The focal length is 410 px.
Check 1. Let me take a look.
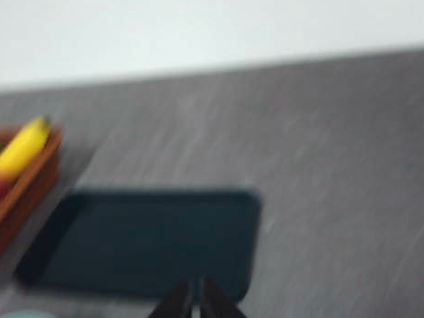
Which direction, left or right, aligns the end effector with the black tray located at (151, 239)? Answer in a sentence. The lateral correction needed for the black tray located at (151, 239) is to the left.
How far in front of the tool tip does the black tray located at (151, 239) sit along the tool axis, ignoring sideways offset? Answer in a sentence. In the pointing direction, the distance still to close between the jaws and the black tray located at (151, 239) is 31.5 cm.
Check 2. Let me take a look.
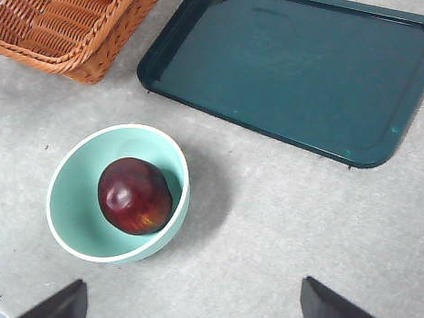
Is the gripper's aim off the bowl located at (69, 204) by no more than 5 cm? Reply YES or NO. NO
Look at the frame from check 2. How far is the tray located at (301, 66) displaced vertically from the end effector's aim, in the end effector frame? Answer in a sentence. Viewed through the wrist-mounted camera, the tray located at (301, 66) is displaced vertically from the gripper's boresight by 4.2 cm up.
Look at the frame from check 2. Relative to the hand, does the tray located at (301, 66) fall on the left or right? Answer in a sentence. The tray located at (301, 66) lies to the gripper's right.
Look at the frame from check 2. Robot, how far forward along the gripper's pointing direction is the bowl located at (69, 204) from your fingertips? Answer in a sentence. Counting only the direction the gripper points, the bowl located at (69, 204) is ahead of the jaw tips by 22.0 cm.
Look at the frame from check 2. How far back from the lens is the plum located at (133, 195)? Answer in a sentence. The estimated depth of the plum located at (133, 195) from the camera is 32.0 cm.
